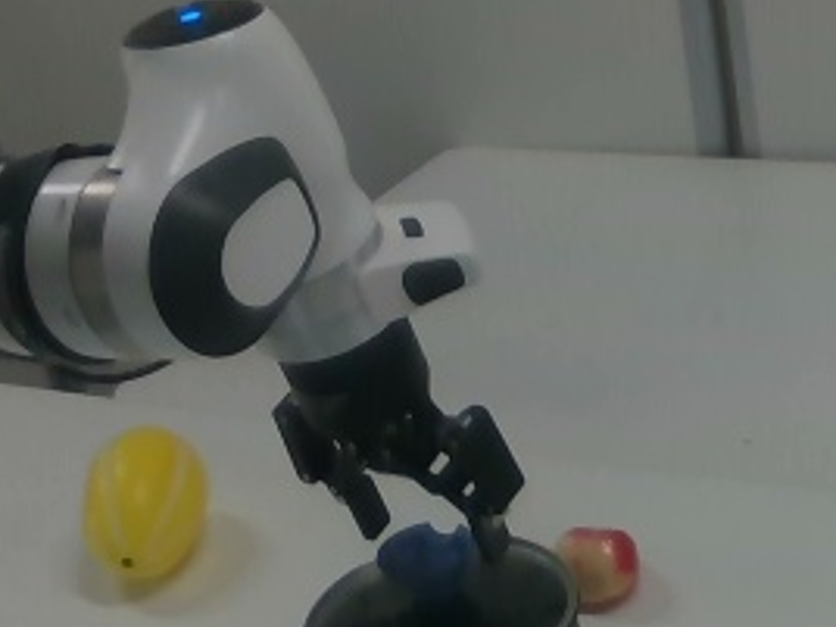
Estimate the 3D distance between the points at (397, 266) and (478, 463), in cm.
12.1
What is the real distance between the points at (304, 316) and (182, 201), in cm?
12.7
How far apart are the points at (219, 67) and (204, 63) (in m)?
0.007
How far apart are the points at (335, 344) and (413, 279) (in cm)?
5.3
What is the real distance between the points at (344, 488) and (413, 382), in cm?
11.4
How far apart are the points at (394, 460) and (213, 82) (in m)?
0.25
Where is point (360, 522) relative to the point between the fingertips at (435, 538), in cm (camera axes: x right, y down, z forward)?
-4.6, -1.0, 0.6
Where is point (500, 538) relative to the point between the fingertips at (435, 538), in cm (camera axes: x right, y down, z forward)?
4.3, 0.1, -4.0
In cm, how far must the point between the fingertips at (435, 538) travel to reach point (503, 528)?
6.0
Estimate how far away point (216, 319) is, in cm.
87.5
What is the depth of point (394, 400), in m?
1.03
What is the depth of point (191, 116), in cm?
87.8
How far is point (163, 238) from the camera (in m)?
0.85
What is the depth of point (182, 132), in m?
0.87
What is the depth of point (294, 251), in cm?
90.5
